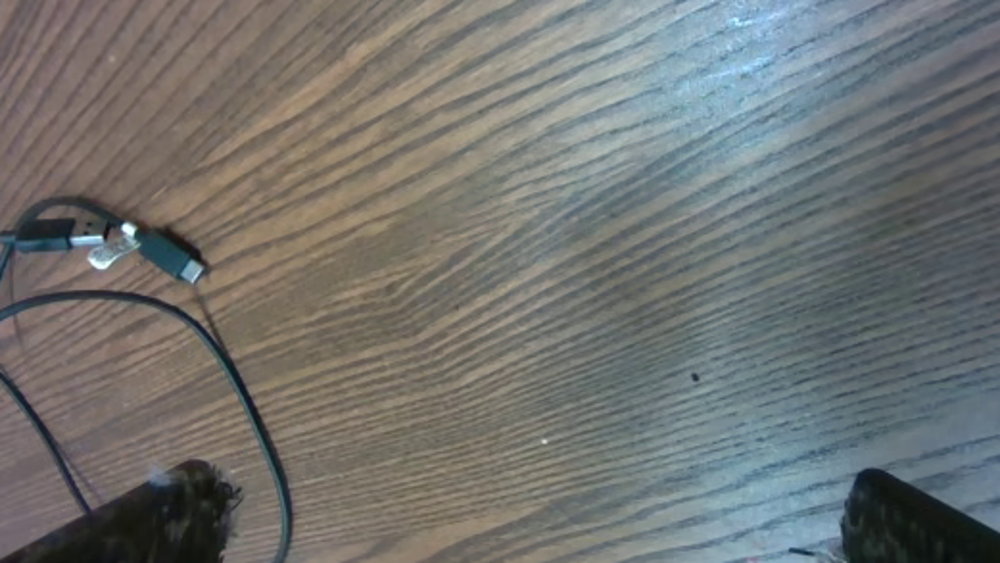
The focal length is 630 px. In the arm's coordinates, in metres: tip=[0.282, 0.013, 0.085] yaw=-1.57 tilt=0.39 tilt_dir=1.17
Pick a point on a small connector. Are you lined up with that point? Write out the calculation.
Small connector: at (164, 250)
Going straight down, the gripper lands at: (664, 305)
Error right in the picture ≈ -0.201 m
Error up in the picture ≈ -0.003 m
Picture right, in the arm's axes = (cos(yaw), sin(yaw)) = (cos(-1.57), sin(-1.57)) = (0.001, -1.000)
Picture up, in the arm's axes = (-sin(yaw), cos(yaw)) = (1.000, 0.001)
Move = error right × picture right + error up × picture up = -0.201 × (0.001, -1.000) + (-0.003) × (1.000, 0.001) = (-0.003, 0.201) m
Target = tip + move = (0.282, 0.013) + (-0.003, 0.201) = (0.279, 0.214) m
Distance to move = √((-0.003)² + 0.201²) = 0.201 m
Lined up (within 0.02 m)? 0.201 ≥ 0.02, so no
